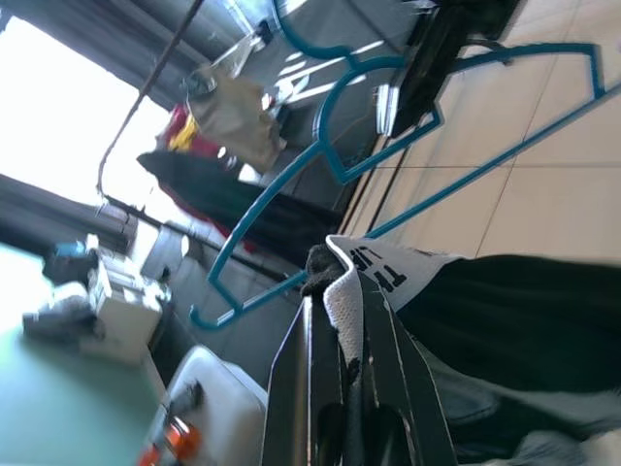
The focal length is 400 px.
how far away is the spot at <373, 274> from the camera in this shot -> 11.9 cm
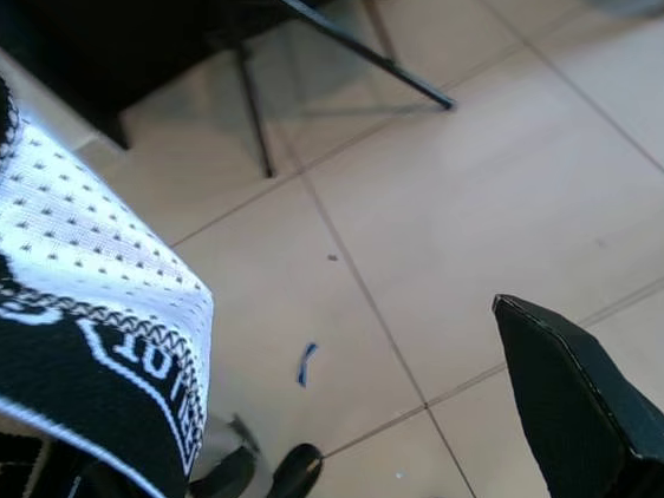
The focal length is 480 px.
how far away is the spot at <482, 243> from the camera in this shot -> 85.2 cm
